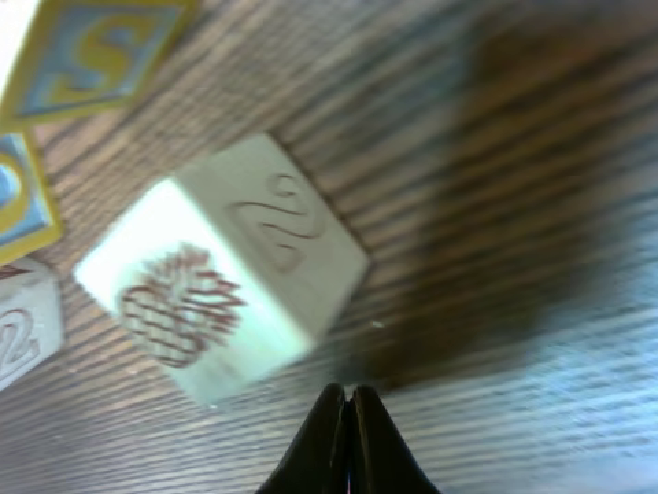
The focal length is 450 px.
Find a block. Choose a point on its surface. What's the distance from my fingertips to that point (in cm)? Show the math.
Where the fingertips would meet: pixel (346, 408), depth ≈ 9.5 cm
Block: pixel (224, 268), depth ≈ 5.9 cm
Forward = object depth − fingertip depth = 5.9 − 9.5 = -3.6 cm
Right of the fingertips ≈ -1.6 cm
Down from the fingertips ≈ -3.2 cm
Straight-line distance = √(forward² + right² + down²) = √((-3.6)² + (-1.6)² + (-3.2)²) = 5.1 cm
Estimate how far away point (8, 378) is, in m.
0.12
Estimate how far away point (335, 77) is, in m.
0.07
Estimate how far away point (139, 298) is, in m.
0.07
